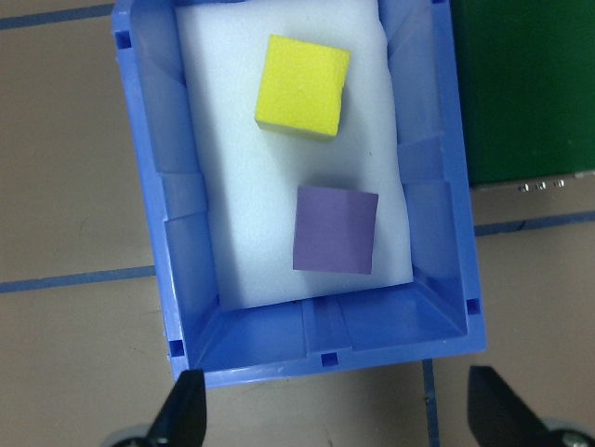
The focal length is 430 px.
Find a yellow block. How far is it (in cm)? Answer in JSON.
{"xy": [302, 84], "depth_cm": 30.6}
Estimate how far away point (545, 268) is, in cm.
41.5
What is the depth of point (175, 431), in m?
0.11
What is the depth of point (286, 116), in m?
0.31
